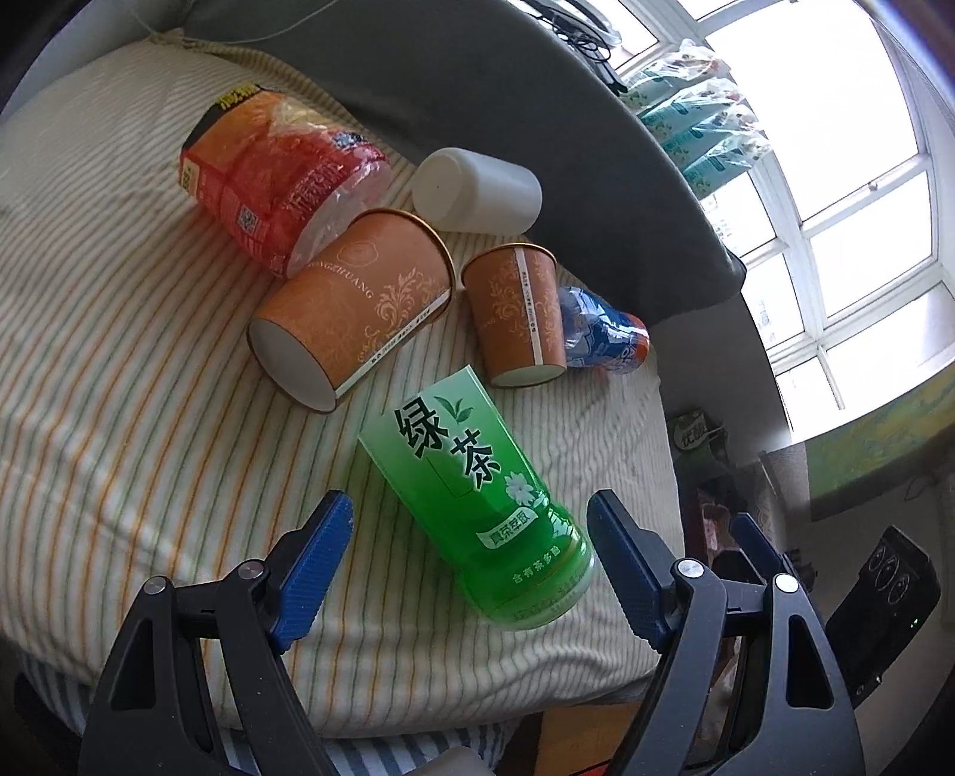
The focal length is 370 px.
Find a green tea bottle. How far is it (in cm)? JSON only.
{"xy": [477, 496], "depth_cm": 13.6}
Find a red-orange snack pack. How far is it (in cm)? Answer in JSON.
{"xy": [268, 174], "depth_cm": 11.6}
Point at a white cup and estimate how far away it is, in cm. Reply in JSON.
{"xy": [477, 191], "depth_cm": 23.5}
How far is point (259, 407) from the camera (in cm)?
14.4
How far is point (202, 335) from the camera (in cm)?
13.5
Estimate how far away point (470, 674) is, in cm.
15.0
